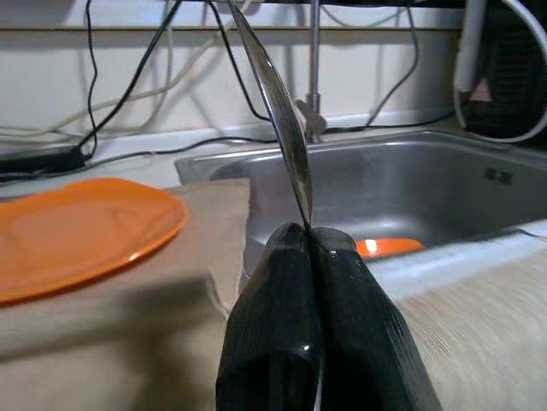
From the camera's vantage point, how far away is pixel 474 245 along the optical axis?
273mm

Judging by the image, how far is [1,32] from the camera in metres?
0.503

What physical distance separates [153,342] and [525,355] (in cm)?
19.8

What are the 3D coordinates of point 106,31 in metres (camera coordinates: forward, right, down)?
(0.540, -0.266, -0.273)

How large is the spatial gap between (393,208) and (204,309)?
1.974 ft

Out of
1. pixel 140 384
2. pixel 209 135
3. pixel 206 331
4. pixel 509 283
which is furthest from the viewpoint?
pixel 209 135

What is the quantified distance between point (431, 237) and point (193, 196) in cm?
50.0

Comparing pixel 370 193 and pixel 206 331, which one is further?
pixel 370 193

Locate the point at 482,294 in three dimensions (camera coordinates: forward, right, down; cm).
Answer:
(21.2, 12.8, 5.5)

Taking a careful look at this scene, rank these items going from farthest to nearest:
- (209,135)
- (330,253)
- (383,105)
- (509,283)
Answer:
(383,105)
(209,135)
(509,283)
(330,253)

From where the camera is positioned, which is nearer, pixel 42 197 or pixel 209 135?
pixel 42 197

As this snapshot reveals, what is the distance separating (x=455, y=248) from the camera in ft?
0.889

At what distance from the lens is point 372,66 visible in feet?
2.433

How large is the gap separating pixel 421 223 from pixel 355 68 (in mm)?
354

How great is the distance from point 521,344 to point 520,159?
46.4 centimetres

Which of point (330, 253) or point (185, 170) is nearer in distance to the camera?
point (330, 253)

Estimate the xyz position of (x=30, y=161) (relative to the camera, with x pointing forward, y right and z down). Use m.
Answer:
(0.522, -0.373, -0.066)

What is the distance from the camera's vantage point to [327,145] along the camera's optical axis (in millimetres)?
665

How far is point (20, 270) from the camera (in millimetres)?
251

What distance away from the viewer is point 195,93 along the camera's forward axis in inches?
25.15

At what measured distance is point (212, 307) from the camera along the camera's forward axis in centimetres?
21.0

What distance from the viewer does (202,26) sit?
1.885 feet

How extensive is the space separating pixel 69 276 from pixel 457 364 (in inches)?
9.65
